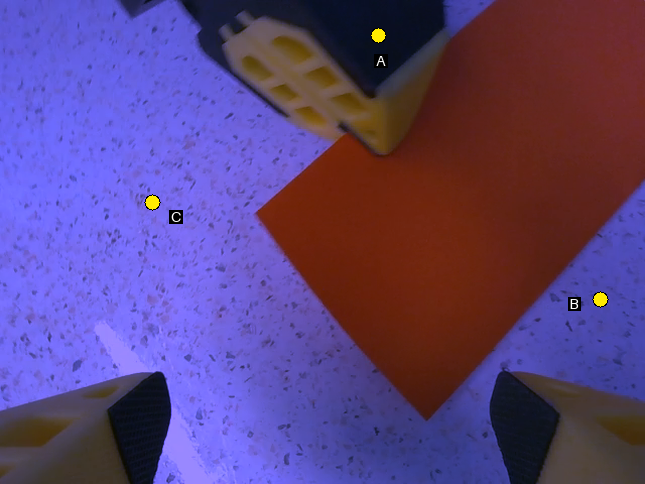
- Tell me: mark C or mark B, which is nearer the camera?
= mark B
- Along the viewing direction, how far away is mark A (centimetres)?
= 9.8
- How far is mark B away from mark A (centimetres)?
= 13.7
